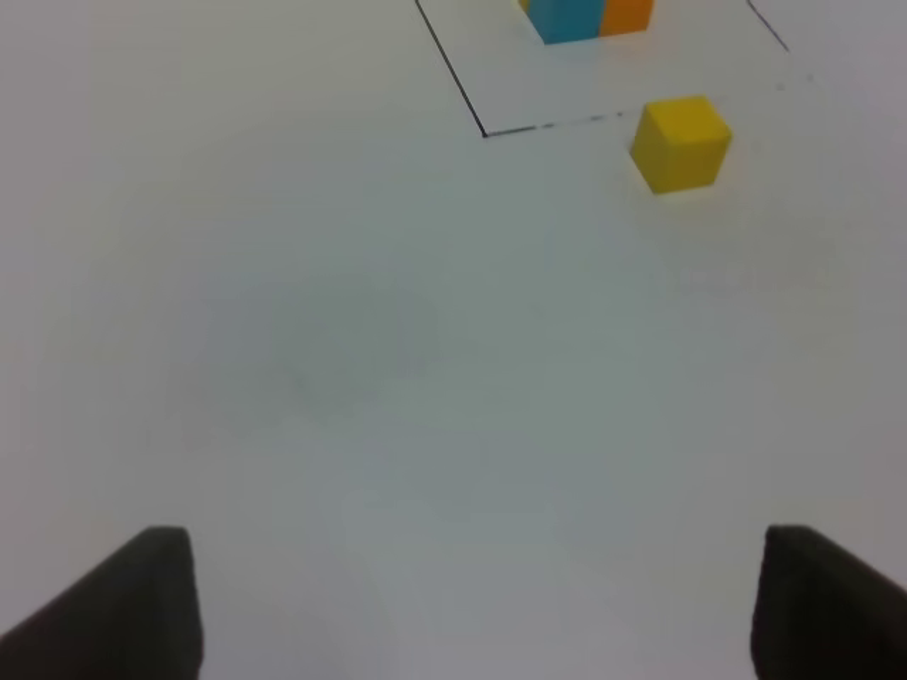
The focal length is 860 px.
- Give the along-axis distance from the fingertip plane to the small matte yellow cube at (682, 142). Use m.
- 0.39 m
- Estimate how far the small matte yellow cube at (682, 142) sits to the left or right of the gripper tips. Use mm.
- Right 124 mm
